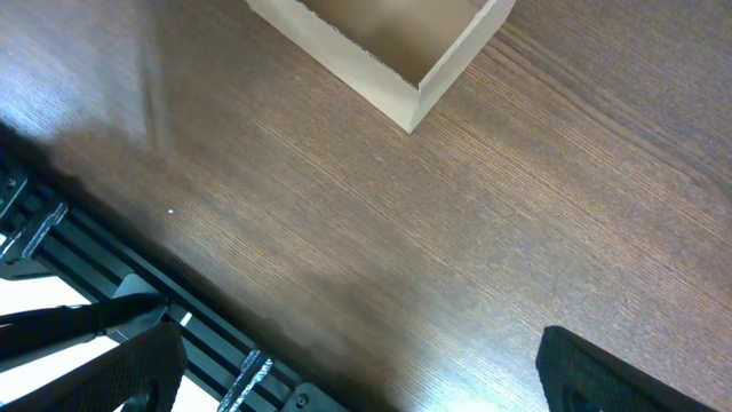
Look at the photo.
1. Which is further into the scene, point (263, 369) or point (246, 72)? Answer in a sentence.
Ranking point (263, 369) and point (246, 72) by depth, the farther comes out as point (246, 72).
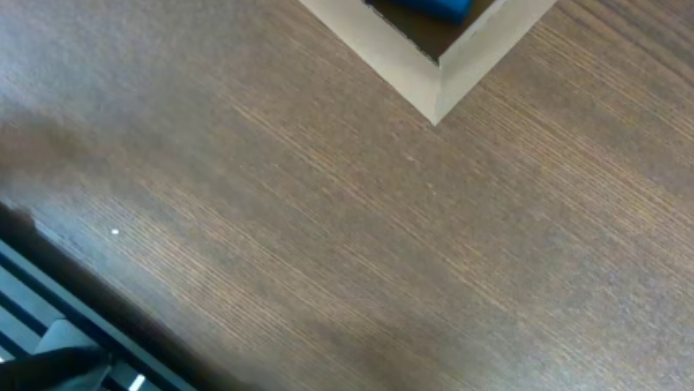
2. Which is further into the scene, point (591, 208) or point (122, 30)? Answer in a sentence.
Ranking point (591, 208) and point (122, 30) by depth, the farther comes out as point (122, 30).
